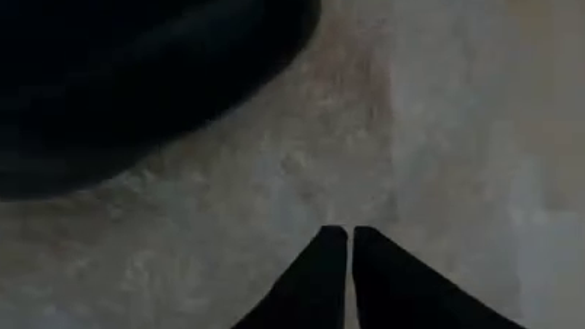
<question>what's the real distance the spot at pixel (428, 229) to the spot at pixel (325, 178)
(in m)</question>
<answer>~0.043 m</answer>
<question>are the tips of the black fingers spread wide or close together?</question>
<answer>close together, with a thin gap</answer>
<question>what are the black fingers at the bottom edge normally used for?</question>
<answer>they're used for grabbing and holding things.</answer>
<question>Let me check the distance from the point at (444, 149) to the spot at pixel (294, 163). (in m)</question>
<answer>~0.059 m</answer>
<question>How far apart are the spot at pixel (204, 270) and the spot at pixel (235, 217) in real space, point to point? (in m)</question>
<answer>~0.021 m</answer>
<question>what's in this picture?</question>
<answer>a dim, blurry close-up of a mottled grey-brown surface with a dark rounded object at the top left and two black gripper fingers at the bottom.</answer>
